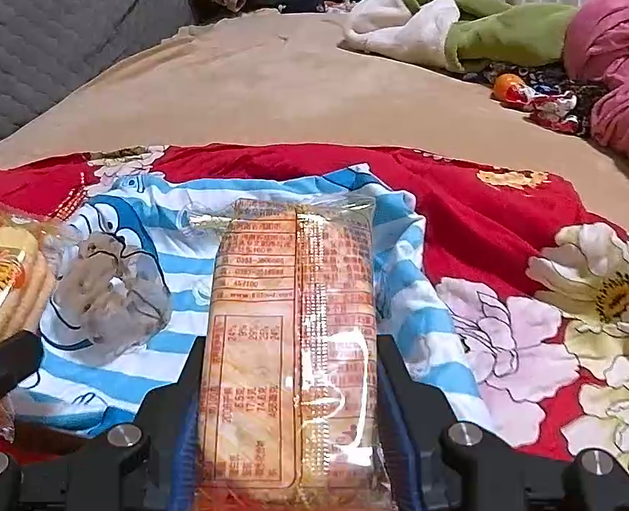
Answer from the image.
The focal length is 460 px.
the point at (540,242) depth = 342mm
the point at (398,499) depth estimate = 70mm
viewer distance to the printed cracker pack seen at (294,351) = 94mm
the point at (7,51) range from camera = 727mm
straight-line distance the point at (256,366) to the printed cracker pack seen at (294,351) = 9mm
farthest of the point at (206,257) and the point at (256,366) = The point at (206,257)
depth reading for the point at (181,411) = 81mm
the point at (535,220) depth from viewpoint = 351mm
